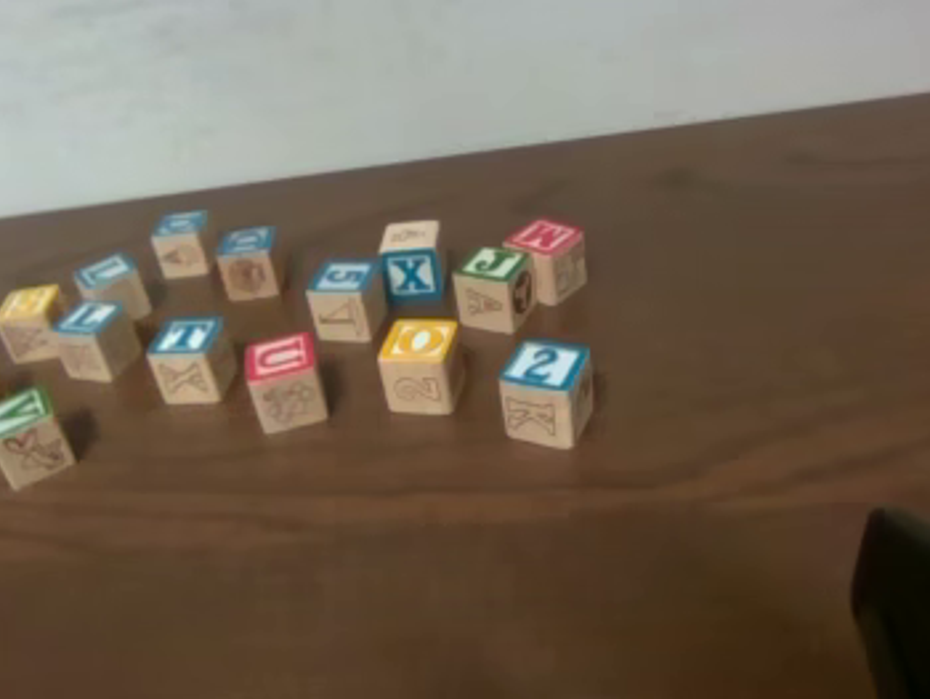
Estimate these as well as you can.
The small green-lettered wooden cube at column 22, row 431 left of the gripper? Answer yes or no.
yes

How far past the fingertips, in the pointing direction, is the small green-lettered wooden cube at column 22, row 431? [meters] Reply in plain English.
That'd be 0.245 m.

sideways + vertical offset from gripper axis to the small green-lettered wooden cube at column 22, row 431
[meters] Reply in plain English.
Go 0.163 m to the left and 0.139 m down.

